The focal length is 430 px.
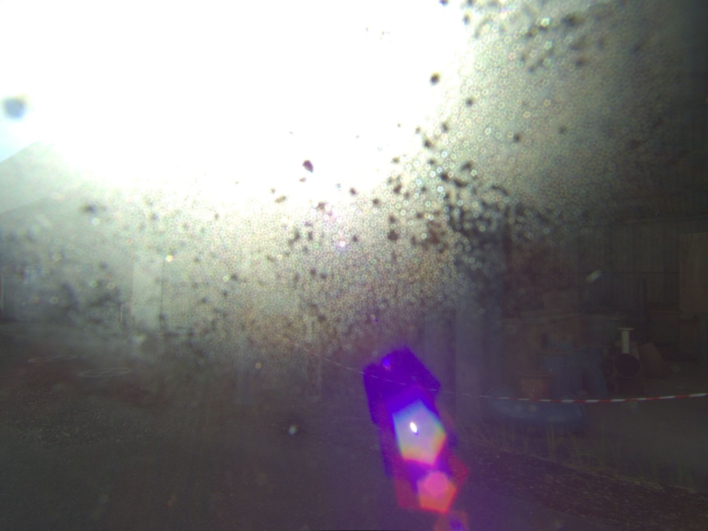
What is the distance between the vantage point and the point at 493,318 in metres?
5.04

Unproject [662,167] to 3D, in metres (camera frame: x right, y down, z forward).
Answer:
(8.03, -2.46, 11.30)

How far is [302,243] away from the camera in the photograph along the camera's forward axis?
32.6 ft

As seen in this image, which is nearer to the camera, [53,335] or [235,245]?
[235,245]

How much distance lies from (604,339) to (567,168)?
565 cm

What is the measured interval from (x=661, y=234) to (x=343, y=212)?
11.7 m

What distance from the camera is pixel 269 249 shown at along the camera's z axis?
9.47 m

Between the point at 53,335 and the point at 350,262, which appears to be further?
the point at 53,335

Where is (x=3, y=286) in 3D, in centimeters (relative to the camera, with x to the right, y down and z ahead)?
(-1679, 98, 2096)

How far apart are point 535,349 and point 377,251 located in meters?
7.17

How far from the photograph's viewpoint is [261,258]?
379 inches

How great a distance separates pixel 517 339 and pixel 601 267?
42.9 feet

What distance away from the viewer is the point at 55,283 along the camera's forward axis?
1615 cm

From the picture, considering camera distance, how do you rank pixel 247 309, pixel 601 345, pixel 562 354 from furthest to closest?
pixel 601 345
pixel 247 309
pixel 562 354

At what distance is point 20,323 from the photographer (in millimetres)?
17270

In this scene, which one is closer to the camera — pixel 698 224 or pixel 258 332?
pixel 258 332

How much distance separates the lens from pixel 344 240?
11.2m

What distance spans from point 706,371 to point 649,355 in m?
1.83

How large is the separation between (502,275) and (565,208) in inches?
472

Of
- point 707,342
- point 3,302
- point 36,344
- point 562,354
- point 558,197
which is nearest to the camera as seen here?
point 562,354

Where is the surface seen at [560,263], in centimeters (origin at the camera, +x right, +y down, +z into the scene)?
(822, -9, 1723)

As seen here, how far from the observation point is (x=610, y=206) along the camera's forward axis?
14.7m

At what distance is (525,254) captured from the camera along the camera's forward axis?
59.5 feet
